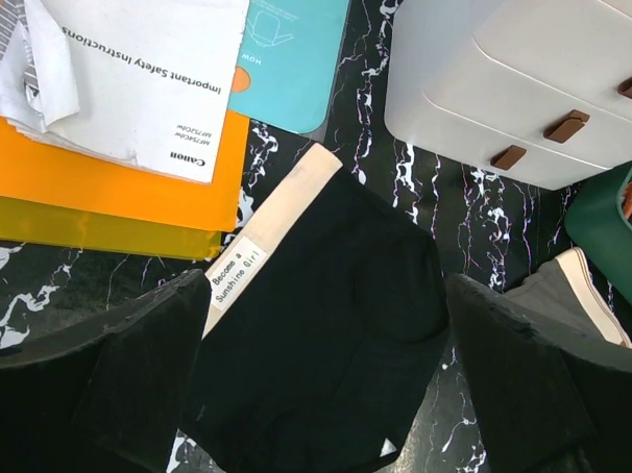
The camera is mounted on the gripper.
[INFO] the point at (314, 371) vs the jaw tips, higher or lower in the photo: Lower.
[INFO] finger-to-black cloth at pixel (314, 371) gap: 24.4 cm.
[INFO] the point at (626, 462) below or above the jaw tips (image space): Below.
